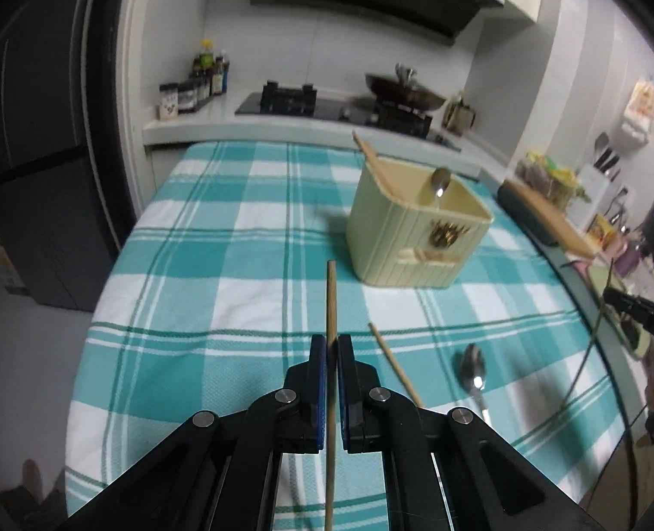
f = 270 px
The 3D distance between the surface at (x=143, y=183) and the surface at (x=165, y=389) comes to 25 inches.
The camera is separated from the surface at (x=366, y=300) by 13 inches.
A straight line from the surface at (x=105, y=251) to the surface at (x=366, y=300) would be 35 inches long.
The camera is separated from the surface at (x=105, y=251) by 27 inches.
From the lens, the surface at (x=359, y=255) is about 13 inches away.
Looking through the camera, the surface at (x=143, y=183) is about 23 inches away.
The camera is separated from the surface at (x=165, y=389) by 8 inches.
